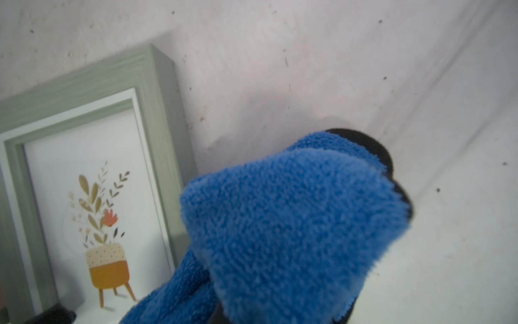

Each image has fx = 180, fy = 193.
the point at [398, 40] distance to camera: 97 mm
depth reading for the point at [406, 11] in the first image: 95 mm
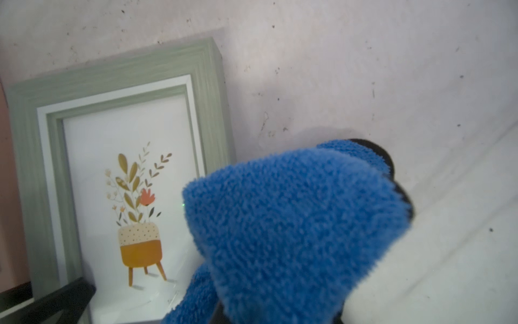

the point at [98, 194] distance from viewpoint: 133 mm
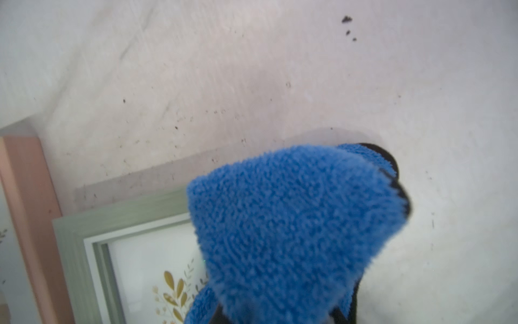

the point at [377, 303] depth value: 123 mm
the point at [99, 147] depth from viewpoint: 143 mm
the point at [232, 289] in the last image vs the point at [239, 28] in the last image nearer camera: The point at [232, 289] in the last image
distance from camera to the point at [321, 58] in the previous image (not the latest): 121 mm
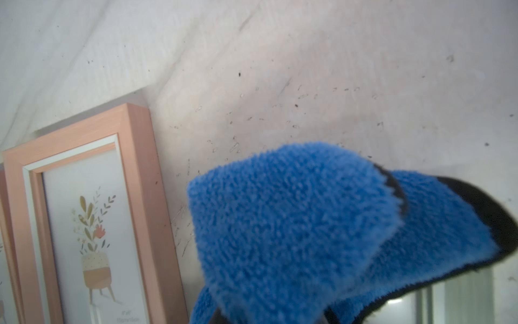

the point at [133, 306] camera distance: 142 mm
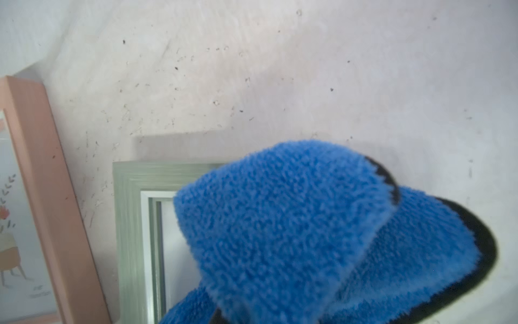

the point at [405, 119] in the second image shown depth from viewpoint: 116 mm
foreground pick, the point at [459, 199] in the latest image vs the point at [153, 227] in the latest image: The point at [459, 199] in the latest image
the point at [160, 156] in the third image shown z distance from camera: 137 mm
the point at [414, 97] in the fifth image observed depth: 102 mm
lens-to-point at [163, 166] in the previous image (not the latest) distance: 147 mm
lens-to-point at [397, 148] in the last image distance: 104 mm
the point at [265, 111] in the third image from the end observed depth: 127 mm
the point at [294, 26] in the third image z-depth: 123 mm
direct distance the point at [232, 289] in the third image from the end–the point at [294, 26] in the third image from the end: 143 mm
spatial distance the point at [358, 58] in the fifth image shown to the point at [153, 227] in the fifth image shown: 173 mm
